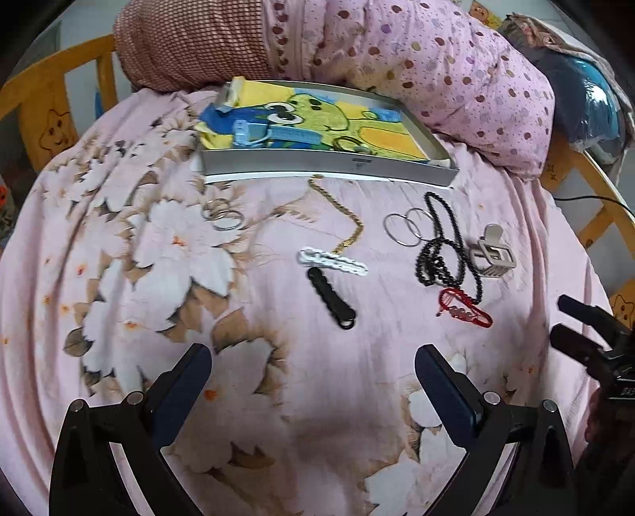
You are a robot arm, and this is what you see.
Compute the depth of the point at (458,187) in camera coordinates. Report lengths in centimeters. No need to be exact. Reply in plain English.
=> That's 32 cm.
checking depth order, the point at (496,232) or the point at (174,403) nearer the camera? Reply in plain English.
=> The point at (174,403) is in front.
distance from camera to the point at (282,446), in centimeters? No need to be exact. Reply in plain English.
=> I'd estimate 12 cm.
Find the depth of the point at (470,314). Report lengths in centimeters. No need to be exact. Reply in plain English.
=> 20 cm.
